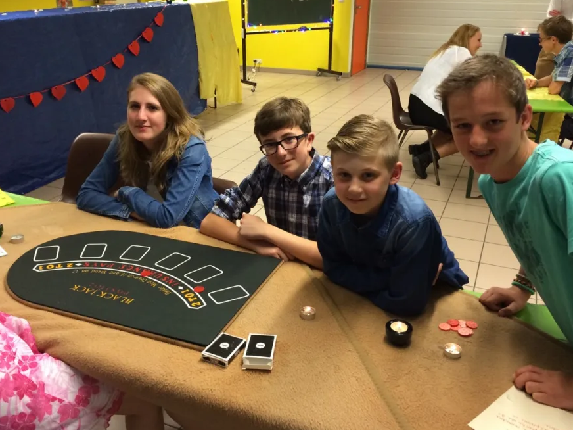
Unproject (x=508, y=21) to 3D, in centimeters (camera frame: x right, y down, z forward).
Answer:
(364, -317, 838)

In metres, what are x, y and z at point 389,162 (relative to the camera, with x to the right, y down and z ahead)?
(0.26, -0.13, 1.29)

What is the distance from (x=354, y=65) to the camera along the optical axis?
889cm

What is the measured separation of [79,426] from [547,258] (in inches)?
46.0

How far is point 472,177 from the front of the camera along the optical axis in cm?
397

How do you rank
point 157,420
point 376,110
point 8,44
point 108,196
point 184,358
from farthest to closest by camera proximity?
point 376,110, point 8,44, point 108,196, point 157,420, point 184,358

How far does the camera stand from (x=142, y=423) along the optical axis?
153cm

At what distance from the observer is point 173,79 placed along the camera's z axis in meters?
5.65

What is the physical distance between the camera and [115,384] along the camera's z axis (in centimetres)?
118

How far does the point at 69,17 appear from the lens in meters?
4.15

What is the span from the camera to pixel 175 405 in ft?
3.65

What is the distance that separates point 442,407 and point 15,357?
97 cm

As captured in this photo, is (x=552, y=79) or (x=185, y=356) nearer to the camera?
(x=185, y=356)

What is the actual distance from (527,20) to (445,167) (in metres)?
5.05

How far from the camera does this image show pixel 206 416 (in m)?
1.08

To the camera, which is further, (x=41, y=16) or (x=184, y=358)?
(x=41, y=16)

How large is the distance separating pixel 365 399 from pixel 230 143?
177 inches

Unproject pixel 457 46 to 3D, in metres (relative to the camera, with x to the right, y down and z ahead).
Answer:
(1.46, -1.44, 4.36)

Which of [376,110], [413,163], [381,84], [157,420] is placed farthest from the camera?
[381,84]

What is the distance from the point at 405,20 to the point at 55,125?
682cm

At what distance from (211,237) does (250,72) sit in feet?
25.7

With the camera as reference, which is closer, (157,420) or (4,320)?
(4,320)

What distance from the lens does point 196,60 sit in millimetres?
6032
